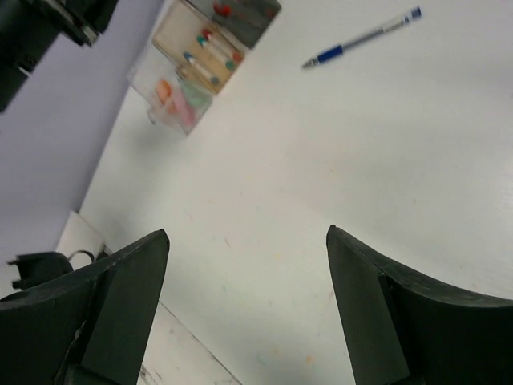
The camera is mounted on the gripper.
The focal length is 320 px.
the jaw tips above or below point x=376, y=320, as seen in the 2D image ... above
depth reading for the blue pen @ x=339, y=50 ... 36.1 centimetres
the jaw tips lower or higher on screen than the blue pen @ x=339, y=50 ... lower
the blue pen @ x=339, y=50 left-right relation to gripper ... right
